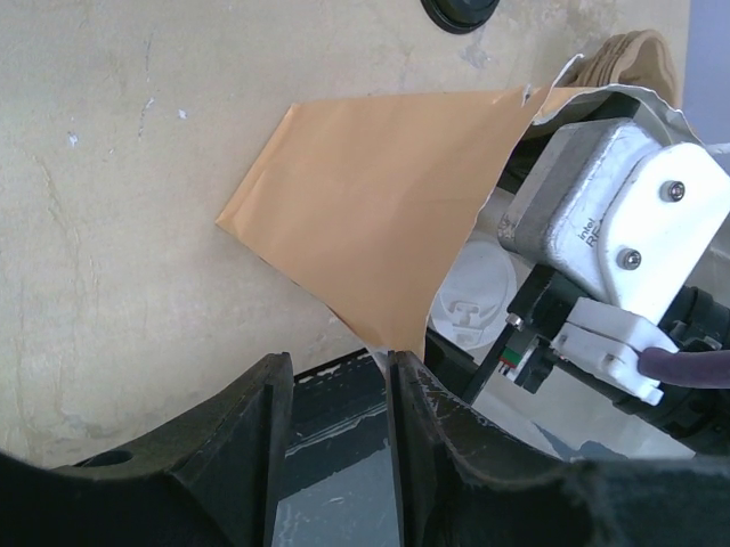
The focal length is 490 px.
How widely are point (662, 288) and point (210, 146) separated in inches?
11.98

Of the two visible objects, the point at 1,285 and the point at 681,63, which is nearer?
the point at 1,285

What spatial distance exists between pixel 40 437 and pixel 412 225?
326mm

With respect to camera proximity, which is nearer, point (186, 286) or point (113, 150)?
point (113, 150)

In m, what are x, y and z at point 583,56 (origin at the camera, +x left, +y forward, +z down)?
(-0.233, 0.521, -0.232)

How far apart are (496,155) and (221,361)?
304 mm

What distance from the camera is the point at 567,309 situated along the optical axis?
0.176 metres

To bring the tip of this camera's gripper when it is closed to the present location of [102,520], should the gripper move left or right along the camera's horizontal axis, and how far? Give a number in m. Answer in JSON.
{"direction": "left", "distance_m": 0.018}

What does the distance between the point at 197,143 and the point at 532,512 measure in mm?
360

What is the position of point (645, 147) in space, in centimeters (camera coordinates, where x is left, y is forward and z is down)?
(-9.6, 16.7, -4.3)

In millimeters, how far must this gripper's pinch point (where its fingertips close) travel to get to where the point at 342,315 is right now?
47

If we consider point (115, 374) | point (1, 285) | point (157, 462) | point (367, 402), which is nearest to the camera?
point (157, 462)

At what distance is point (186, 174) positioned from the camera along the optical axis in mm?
355

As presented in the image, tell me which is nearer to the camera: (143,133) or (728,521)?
(728,521)

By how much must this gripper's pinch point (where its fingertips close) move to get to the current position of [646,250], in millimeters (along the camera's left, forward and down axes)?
(-104, 19, -34)

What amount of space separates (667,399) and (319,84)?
0.323 meters

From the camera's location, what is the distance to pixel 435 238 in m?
0.176

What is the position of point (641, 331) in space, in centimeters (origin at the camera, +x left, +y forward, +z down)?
(-8.4, 14.8, 1.8)

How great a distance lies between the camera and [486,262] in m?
0.348

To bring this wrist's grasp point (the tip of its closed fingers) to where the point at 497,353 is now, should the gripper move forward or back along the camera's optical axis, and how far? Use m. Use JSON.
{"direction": "forward", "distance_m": 0.031}

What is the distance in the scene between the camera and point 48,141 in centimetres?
30.9

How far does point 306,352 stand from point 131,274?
16.2cm

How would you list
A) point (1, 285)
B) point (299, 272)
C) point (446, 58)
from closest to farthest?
point (299, 272) < point (1, 285) < point (446, 58)

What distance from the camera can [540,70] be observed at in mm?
499

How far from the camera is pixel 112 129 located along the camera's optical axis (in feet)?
1.067

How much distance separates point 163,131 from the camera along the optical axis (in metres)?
0.341

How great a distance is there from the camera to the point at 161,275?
0.363 meters
